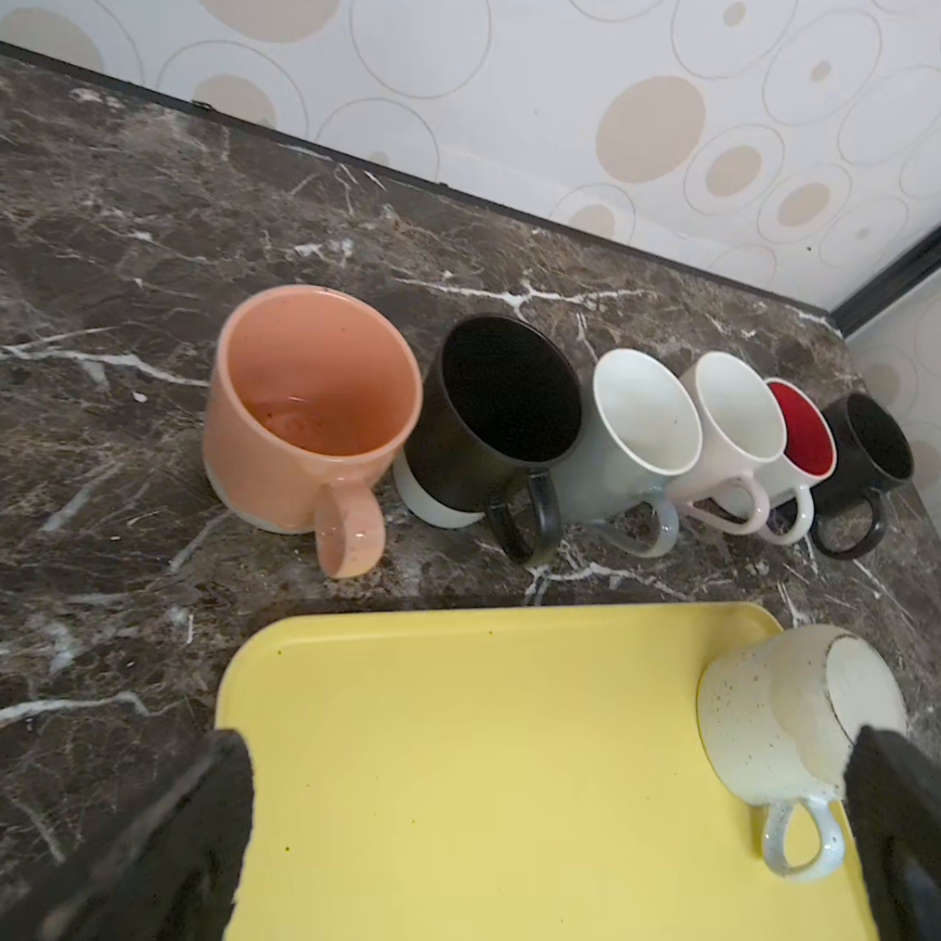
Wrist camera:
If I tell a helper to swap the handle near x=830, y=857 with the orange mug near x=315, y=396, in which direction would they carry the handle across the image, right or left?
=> left
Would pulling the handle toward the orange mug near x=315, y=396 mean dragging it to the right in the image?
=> no
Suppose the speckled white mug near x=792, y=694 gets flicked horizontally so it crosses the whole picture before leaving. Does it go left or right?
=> left
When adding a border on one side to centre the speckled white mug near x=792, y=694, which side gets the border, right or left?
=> right
